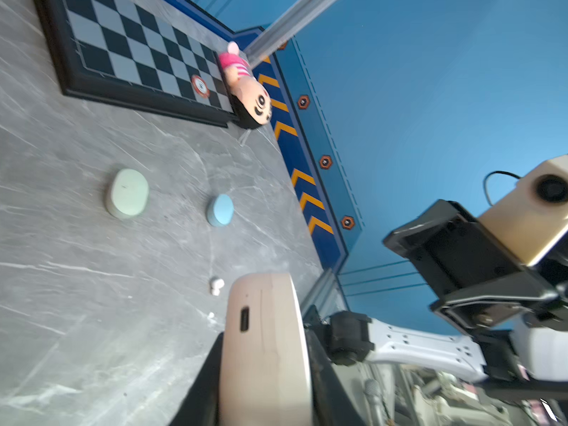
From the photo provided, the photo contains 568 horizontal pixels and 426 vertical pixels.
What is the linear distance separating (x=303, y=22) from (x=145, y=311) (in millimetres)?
822

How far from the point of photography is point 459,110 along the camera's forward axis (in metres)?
0.63

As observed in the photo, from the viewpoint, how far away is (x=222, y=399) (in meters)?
0.06

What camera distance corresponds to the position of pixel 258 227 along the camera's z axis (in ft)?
1.77

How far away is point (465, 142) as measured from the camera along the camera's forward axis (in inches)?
25.22

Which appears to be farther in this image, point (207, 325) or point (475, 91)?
point (475, 91)

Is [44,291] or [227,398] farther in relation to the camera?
[44,291]

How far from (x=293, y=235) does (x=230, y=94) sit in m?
0.37

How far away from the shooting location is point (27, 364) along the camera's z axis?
0.619 feet

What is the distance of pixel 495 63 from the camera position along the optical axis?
1.936 feet

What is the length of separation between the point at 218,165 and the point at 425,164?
0.56 meters

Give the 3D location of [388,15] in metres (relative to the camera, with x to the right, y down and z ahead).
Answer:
(0.275, -0.493, 0.648)

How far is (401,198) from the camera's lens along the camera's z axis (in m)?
0.72

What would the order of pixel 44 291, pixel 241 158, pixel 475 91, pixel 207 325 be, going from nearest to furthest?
1. pixel 44 291
2. pixel 207 325
3. pixel 241 158
4. pixel 475 91

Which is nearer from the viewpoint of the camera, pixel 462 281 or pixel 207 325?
pixel 462 281

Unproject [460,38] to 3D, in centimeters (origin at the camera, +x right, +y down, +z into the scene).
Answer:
(42.3, -39.6, 60.5)

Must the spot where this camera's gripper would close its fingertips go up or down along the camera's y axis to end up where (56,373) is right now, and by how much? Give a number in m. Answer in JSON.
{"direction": "down", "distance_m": 0.086}

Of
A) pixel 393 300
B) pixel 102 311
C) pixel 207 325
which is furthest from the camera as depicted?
pixel 393 300

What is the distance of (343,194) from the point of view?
78.0 cm

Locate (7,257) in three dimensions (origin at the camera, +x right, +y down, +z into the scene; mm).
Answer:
(-246, 37, 193)

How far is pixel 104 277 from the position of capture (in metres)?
0.26

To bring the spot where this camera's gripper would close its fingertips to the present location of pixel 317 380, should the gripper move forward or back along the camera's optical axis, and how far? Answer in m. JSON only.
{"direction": "back", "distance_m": 0.022}

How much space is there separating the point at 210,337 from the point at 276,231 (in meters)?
0.29

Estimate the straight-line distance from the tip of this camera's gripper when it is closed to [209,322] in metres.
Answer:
0.30

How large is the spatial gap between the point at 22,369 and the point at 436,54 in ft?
2.94

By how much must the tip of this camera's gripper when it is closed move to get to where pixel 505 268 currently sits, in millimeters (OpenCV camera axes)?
(188, -7, 116)

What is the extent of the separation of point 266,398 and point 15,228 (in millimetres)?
285
